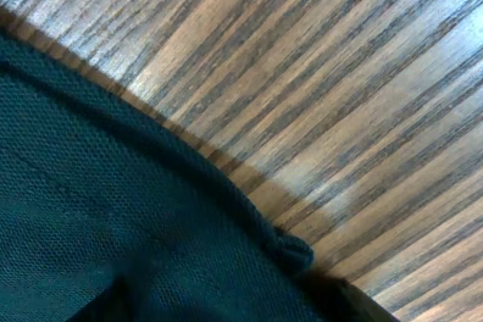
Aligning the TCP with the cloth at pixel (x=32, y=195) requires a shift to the left.
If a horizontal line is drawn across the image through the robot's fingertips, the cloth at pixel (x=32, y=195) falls above it.
